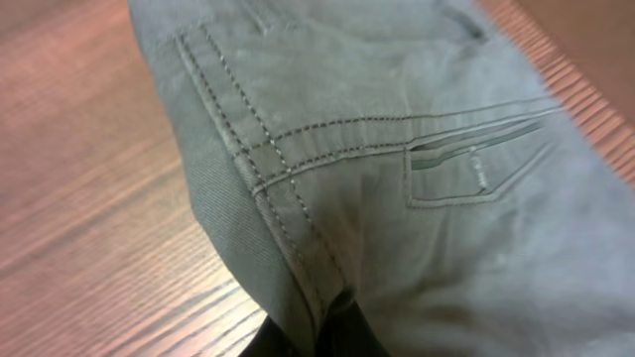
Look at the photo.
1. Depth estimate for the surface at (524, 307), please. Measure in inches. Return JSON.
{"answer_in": 8.1}
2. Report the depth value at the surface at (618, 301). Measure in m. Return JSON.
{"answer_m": 0.196}
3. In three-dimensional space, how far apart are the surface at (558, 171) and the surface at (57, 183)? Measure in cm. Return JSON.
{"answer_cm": 35.5}
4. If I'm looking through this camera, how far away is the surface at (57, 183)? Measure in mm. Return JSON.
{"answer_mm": 229}
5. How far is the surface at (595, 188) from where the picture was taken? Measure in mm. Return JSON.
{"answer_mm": 215}
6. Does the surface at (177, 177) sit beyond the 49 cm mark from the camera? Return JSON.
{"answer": false}
